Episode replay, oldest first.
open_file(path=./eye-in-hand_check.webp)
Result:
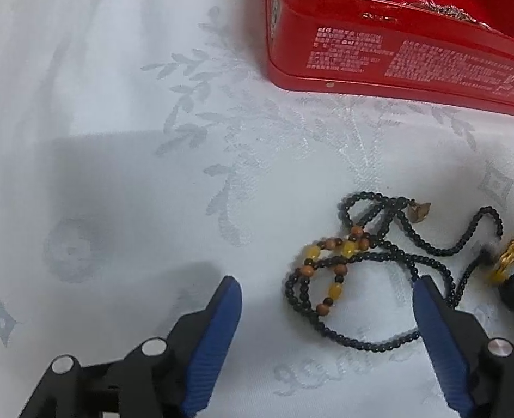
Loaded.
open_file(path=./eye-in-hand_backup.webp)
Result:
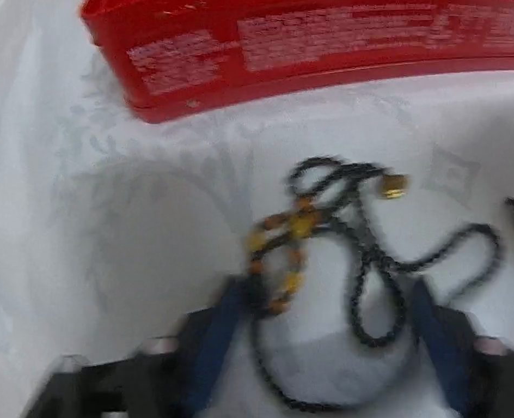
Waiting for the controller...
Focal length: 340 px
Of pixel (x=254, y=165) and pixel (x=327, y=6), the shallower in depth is pixel (x=327, y=6).
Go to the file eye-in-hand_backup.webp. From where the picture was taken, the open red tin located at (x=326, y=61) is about 13.2 centimeters away.
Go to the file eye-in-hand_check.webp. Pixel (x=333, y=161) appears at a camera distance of 16.3 centimeters.
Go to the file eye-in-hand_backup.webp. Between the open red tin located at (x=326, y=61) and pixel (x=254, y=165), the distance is 5.5 centimeters.
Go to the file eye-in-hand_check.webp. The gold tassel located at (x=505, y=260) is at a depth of 14.6 centimeters.
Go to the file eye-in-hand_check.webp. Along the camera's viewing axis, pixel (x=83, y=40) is 18.2 centimeters out.
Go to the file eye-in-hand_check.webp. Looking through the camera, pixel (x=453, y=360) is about 7.0 centimeters away.
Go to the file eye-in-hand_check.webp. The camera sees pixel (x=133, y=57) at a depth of 17.8 centimeters.
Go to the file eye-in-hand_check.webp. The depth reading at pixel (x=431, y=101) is 18.1 centimeters.
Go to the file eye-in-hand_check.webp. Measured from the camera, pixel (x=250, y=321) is 13.6 centimeters away.
